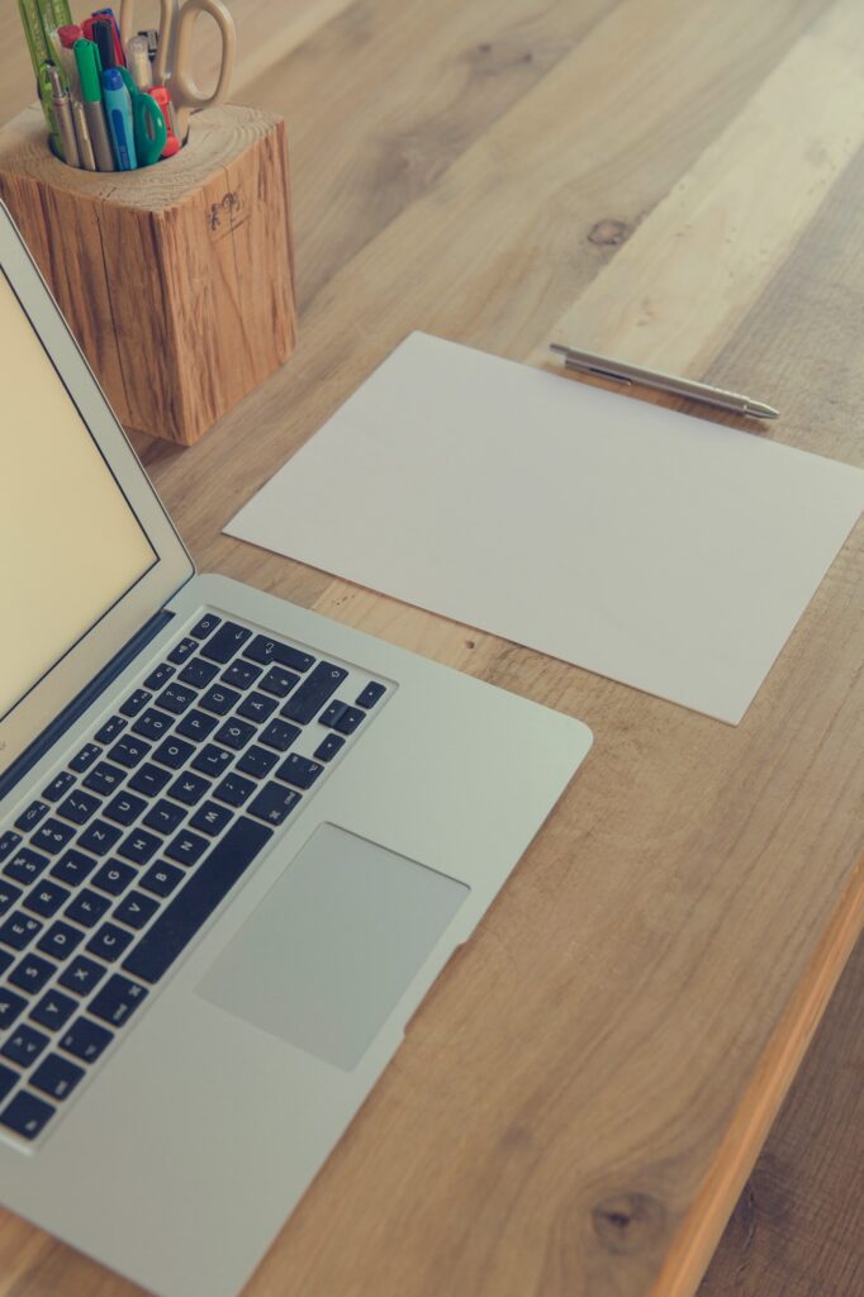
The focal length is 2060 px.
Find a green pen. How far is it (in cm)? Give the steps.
Pixel: (94, 103)
Edge pixels: (82, 39), (105, 170)
Size in pixels = √((105 - 82)² + (170 - 39)²) = 133 px
True size ≈ 7.5 cm
Distance = focal length · true size / size in pixels = 2060 · 7.5 / 133 = 116.2 cm
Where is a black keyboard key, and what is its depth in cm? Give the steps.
Pixel: (198, 901)
Edge pixels: (136, 975), (257, 823)
Size in pixels = √((257 - 136)² + (975 - 823)²) = 194 px
True size ≈ 9.6 cm
Distance = focal length · true size / size in pixels = 2060 · 9.6 / 194 = 101.9 cm
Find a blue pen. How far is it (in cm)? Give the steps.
Pixel: (119, 118)
Edge pixels: (110, 67), (128, 170)
Size in pixels = √((128 - 110)² + (170 - 67)²) = 105 px
True size ≈ 5.9 cm
Distance = focal length · true size / size in pixels = 2060 · 5.9 / 105 = 115.8 cm
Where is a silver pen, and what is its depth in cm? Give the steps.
Pixel: (661, 381)
Edge pixels: (550, 350), (775, 416)
Size in pixels = √((775 - 550)² + (416 - 350)²) = 234 px
True size ≈ 14.9 cm
Distance = focal length · true size / size in pixels = 2060 · 14.9 / 234 = 131.2 cm
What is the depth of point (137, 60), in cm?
118.5
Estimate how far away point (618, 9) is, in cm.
164.6
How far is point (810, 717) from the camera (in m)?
1.116
